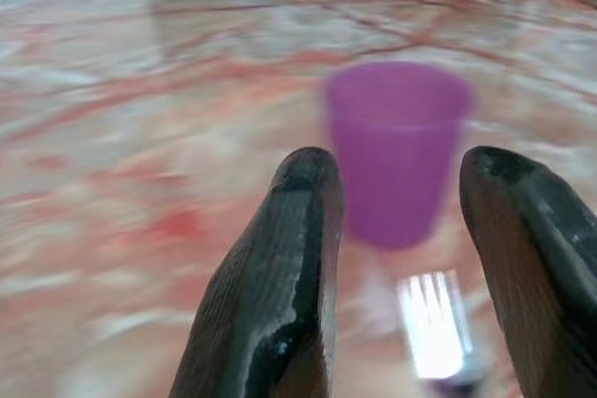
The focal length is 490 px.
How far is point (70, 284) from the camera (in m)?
0.236
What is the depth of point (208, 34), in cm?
59.3
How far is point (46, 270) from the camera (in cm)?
24.4
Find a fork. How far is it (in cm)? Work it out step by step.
Position in the image: (437, 326)
Edge pixels: (409, 353), (472, 337)
Apparent span = sqrt((472 - 409)**2 + (353 - 337)**2) = 65 px
True span ~ 2.9 cm
Depth = focal length * true span / apparent span = 490 * 2.9 / 65 = 21.9 cm
